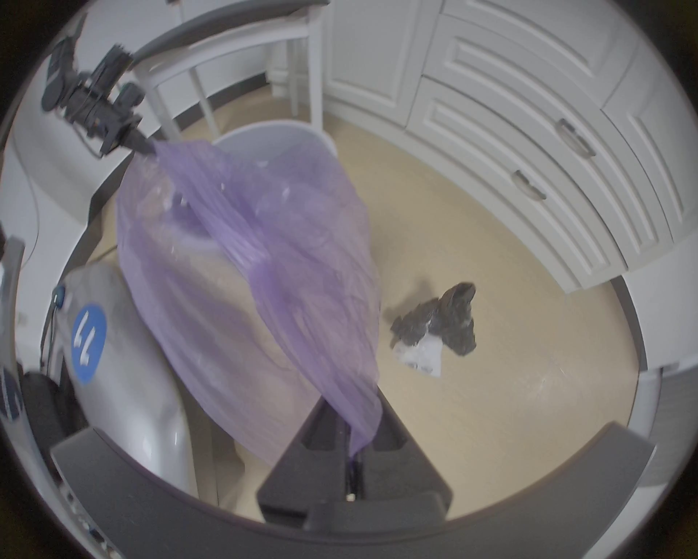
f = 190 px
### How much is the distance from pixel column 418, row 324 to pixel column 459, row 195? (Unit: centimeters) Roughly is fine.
48

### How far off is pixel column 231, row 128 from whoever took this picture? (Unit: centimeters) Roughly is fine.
58

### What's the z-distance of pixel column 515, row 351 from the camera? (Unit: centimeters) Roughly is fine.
37

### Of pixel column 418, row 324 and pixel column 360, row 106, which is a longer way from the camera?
pixel column 360, row 106

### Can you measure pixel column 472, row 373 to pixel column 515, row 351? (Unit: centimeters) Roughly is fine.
16

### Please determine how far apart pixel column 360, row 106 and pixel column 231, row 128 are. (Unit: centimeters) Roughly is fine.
55

